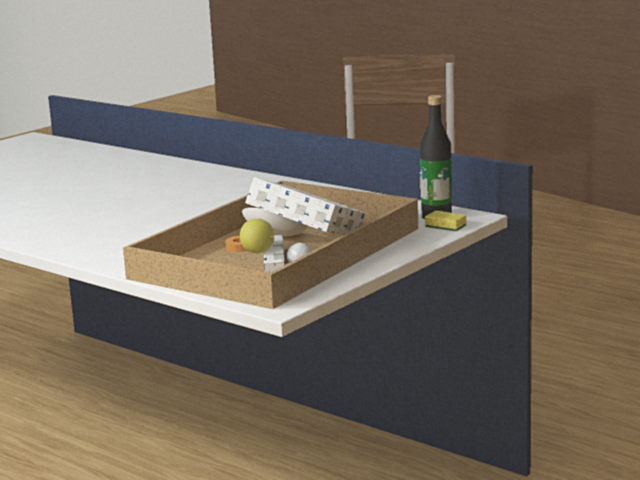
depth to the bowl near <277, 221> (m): 2.94
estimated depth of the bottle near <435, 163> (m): 3.07
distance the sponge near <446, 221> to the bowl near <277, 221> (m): 0.41
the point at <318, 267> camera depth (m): 2.71
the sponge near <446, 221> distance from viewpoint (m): 3.03
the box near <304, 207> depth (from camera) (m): 2.79
